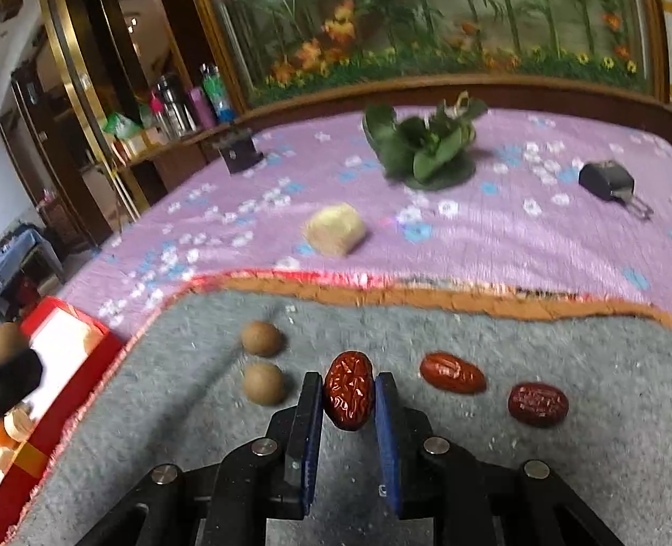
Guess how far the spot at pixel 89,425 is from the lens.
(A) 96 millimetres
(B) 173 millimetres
B
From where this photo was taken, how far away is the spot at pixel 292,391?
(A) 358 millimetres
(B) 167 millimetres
B
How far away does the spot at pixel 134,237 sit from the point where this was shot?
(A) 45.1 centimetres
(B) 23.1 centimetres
A
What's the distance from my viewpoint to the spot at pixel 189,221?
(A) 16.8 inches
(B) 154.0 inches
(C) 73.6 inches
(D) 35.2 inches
A
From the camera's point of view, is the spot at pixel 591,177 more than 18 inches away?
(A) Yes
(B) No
B
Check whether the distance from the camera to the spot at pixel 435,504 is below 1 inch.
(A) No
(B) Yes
A
